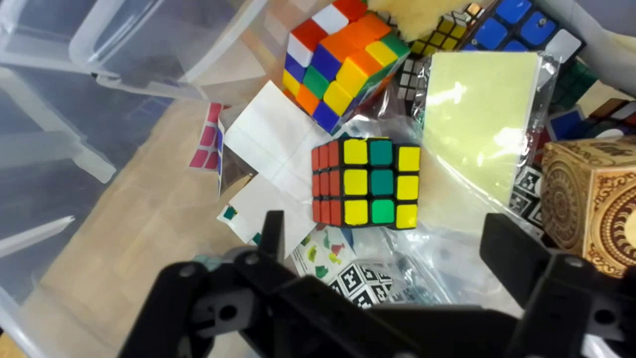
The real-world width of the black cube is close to 7.3 centimetres.
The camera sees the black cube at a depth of 22.5 centimetres.
